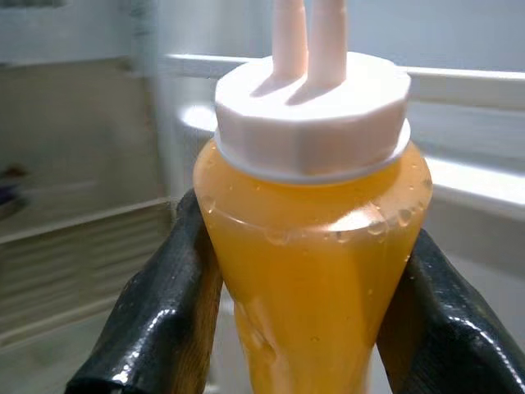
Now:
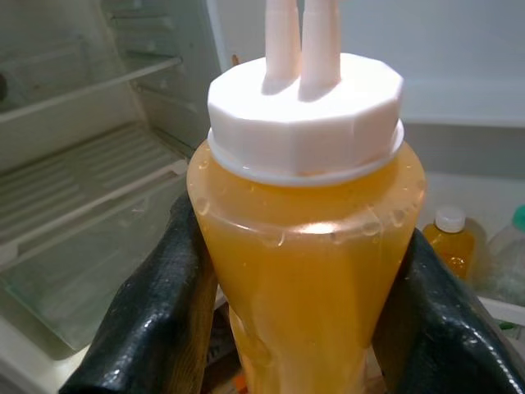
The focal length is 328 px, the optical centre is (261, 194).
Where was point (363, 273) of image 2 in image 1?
on the gripper
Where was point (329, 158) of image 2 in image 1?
moved
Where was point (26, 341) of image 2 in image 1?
out of view
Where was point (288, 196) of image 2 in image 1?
moved
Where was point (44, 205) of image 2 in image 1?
[41, 294]
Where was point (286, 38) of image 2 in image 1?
moved
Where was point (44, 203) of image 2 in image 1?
[43, 290]
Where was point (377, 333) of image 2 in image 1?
on the gripper
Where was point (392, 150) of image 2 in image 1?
on the gripper
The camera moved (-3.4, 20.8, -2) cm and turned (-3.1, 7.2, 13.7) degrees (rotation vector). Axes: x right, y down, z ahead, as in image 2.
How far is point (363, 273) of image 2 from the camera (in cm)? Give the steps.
In image 1: it moves with the camera, so can't triangulate
Depth by eye ~ 5.9 cm
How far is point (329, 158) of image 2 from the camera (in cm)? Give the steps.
In image 1: it moved, so can't triangulate
Depth by eye ~ 5.6 cm
